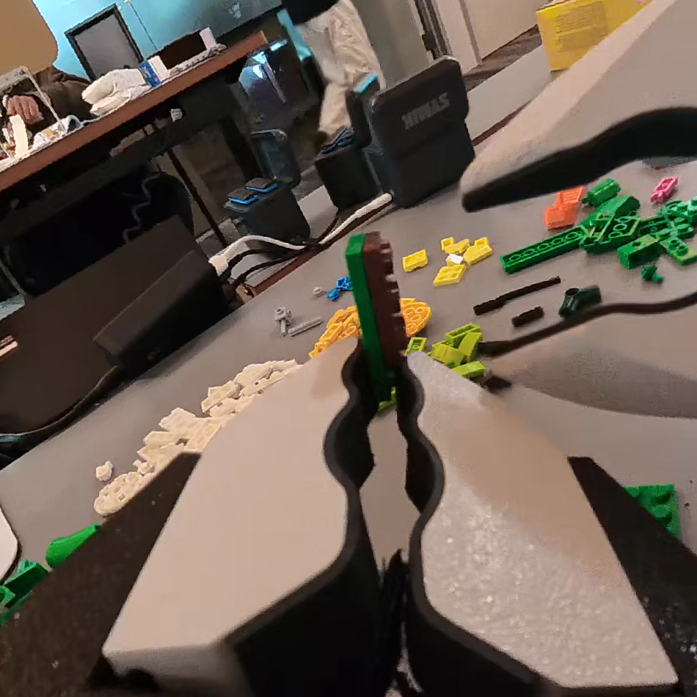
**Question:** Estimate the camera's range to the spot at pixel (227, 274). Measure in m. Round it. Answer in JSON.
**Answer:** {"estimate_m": 0.49}

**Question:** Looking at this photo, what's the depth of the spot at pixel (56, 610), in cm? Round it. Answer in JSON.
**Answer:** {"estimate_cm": 7}

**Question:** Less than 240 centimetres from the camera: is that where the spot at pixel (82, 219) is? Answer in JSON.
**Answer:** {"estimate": true}

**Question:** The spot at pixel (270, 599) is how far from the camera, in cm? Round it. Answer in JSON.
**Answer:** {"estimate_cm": 7}

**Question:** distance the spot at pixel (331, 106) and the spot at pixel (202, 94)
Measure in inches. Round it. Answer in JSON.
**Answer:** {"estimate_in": 90}

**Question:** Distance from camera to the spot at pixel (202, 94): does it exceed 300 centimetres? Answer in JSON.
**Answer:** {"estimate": false}

